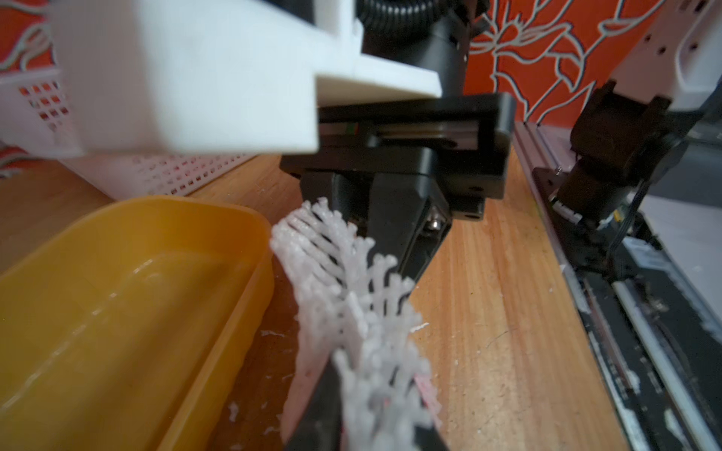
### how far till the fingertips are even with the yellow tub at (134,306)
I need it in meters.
0.099 meters

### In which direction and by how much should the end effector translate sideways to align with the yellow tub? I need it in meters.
0.199 meters to the left

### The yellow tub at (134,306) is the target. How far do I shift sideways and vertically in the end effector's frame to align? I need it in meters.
0.199 meters to the left; 0.073 meters down

